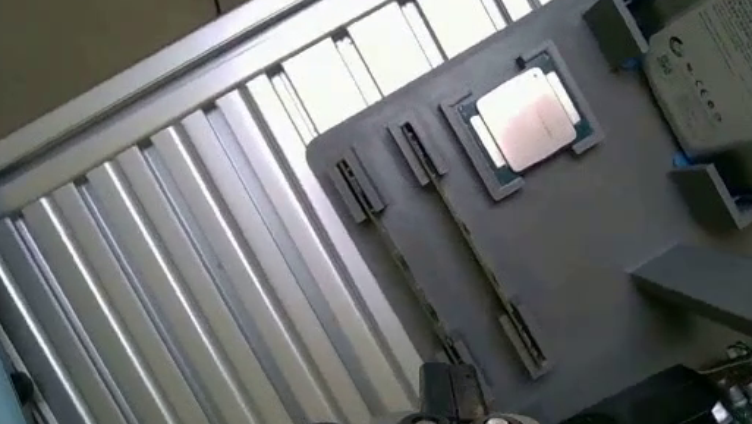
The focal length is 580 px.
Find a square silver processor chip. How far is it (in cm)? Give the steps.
Location: (529, 122)
Opposite edges: (509, 81), (550, 154)
Apparent size = sqrt((550 - 509)**2 + (154 - 81)**2) = 84 px
Physical size ~ 4.1 cm
Depth = focal length * physical size / apparent size = 580 * 4.1 / 84 = 28.3 cm
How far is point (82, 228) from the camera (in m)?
0.31
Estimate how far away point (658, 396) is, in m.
0.26
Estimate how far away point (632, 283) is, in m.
0.30
